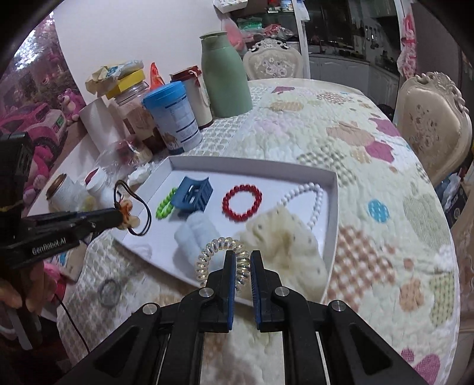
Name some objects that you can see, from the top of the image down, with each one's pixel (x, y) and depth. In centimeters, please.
ornate cream chair: [269, 58], 105.0 cm
green thermos jug: [224, 74], 40.7 cm
blue plastic canister: [169, 106], 33.6 cm
white bead bracelet: [310, 187], 27.1 cm
red bead bracelet: [257, 194], 28.2 cm
green bead bracelet: [165, 208], 31.3 cm
white shallow box: [159, 247], 26.7 cm
cream fabric scrunchie: [287, 247], 19.0 cm
white bead bracelet: [242, 256], 13.0 cm

